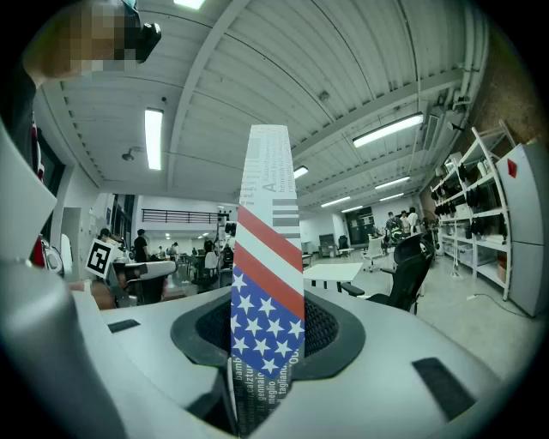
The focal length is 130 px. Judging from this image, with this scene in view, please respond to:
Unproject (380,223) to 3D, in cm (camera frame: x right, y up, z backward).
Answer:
(402.9, -17.9, -401.3)

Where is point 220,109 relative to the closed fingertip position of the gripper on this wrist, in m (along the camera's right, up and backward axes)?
(-0.622, 1.355, -1.089)

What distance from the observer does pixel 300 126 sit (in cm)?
161.7

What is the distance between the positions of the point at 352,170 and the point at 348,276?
2792 millimetres

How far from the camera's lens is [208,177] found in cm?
262.6

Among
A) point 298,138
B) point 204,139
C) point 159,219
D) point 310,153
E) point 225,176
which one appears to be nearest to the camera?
point 204,139

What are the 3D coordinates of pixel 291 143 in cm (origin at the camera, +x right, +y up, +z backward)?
(30.5, 125.6, -196.6)

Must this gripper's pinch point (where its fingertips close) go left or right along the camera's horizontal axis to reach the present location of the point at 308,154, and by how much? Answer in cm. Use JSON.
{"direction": "right", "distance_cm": 68.0}

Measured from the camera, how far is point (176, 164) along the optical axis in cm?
195.4

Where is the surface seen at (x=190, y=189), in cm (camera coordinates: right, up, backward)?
(-210.2, 72.8, -290.1)

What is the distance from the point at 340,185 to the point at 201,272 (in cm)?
453.4

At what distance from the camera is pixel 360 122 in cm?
128.4

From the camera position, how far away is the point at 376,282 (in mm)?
2072

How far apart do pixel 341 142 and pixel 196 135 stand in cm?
236.3

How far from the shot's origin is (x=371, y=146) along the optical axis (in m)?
1.984

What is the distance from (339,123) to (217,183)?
2.810m

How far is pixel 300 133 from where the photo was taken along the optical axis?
175.1 centimetres

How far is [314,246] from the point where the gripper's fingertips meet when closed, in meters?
5.153

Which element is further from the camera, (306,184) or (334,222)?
(334,222)

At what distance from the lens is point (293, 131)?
1.713 m

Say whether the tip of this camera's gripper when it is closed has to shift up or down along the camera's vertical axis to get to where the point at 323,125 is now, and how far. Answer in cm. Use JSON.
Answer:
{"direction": "up", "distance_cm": 143.5}

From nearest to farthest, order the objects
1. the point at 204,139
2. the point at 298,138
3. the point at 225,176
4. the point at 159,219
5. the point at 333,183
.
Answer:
the point at 204,139
the point at 298,138
the point at 225,176
the point at 333,183
the point at 159,219

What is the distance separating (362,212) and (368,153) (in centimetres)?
280.1

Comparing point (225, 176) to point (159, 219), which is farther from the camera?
point (159, 219)

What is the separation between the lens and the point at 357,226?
449.5 centimetres

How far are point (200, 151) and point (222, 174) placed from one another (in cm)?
81.8

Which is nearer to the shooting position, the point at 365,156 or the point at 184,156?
the point at 184,156
